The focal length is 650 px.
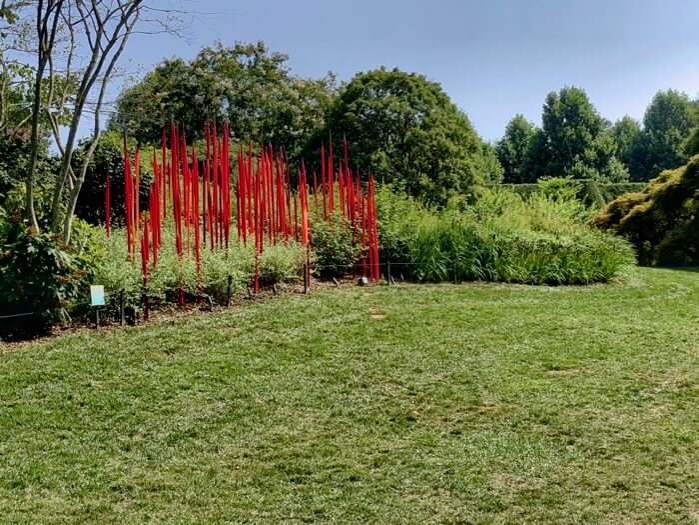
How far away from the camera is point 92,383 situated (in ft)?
14.0

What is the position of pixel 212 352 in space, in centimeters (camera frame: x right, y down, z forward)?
(-106, 69, 499)

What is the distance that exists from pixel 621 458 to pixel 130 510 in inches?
95.6

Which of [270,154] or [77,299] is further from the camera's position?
[270,154]

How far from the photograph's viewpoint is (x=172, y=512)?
9.09ft

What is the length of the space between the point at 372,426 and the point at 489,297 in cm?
417

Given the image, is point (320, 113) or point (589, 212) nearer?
point (589, 212)

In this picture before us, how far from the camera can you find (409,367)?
4.95m

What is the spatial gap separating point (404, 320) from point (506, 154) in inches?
1242

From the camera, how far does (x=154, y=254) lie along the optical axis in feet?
19.4

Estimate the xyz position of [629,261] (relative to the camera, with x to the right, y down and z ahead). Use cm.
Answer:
(474, -2, 1093)

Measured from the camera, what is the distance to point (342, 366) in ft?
16.1

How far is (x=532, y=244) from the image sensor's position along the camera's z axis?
30.7 feet

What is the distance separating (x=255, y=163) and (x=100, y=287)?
9.77 metres

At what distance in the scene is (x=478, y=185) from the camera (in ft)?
49.2

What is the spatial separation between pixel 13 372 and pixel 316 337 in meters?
2.31

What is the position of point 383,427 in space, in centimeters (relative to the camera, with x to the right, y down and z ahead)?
(20, 97, 381)

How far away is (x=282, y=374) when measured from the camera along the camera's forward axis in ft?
15.3

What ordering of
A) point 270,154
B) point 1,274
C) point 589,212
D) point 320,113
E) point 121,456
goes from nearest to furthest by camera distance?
point 121,456 < point 1,274 < point 270,154 < point 589,212 < point 320,113

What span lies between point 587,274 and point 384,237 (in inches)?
119

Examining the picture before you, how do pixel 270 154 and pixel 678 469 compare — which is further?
pixel 270 154

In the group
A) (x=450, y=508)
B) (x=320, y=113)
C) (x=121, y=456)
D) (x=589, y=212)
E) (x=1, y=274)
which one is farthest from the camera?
(x=320, y=113)

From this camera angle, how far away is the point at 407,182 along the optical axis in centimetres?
1404
